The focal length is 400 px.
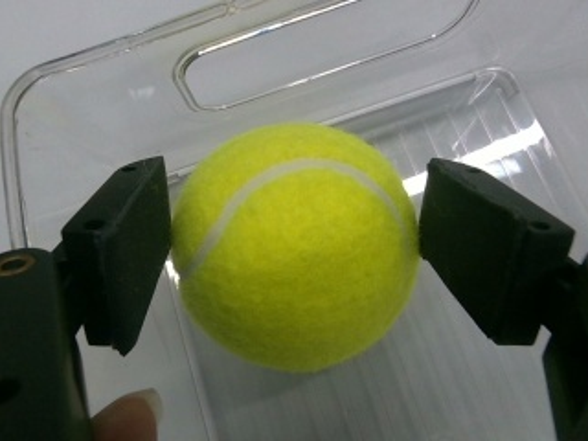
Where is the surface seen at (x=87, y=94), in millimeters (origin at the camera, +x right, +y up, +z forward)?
(-92, 56, 172)

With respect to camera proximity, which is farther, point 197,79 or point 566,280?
point 197,79

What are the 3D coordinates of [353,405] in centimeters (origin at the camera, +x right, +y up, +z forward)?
(1.9, -6.1, 13.3)

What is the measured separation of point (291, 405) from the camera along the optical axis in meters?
0.134

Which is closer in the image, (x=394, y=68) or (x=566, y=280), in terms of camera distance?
(x=566, y=280)

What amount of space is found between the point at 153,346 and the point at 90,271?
8.1 cm

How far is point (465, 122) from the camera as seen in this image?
0.506 ft

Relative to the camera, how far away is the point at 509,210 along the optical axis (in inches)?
3.16

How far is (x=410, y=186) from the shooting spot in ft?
0.488

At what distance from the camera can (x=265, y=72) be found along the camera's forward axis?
0.164 metres

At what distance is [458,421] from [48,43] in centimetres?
22.9

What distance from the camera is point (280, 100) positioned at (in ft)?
0.526

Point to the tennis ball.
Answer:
[296,243]

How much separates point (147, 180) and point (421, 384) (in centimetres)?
10.8

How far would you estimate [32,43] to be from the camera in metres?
0.180

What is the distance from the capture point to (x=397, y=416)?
13.1 centimetres

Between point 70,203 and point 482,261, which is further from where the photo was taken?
point 70,203

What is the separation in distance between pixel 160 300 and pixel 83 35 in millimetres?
129
